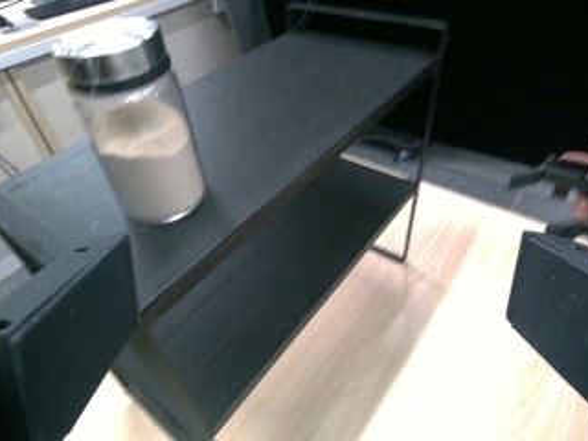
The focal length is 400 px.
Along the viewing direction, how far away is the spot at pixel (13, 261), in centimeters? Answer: ~148.6 centimeters
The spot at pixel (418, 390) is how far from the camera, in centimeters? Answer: ~48.1 centimeters
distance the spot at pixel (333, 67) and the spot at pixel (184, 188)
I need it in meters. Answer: ~0.235 meters
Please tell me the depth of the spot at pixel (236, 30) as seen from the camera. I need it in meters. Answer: ~1.621 meters
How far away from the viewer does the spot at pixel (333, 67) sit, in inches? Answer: ~15.6 inches
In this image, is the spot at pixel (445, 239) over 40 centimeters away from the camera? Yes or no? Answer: Yes
